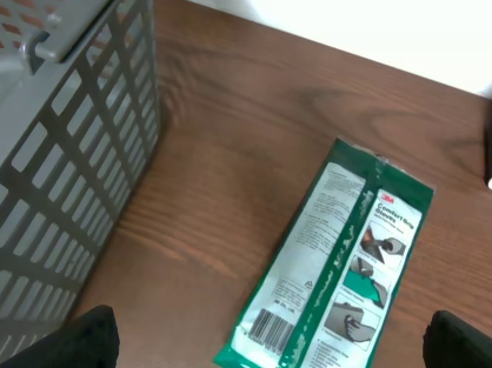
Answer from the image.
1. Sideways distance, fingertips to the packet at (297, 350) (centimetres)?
2.2 right
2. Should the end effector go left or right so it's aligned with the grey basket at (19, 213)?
left
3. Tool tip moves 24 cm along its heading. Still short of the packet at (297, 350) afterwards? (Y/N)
N
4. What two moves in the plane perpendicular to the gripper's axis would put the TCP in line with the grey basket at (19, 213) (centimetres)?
14.0 left, 2.8 down
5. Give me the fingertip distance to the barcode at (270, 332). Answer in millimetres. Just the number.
288
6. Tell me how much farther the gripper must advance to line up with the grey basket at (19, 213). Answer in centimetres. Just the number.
11.2
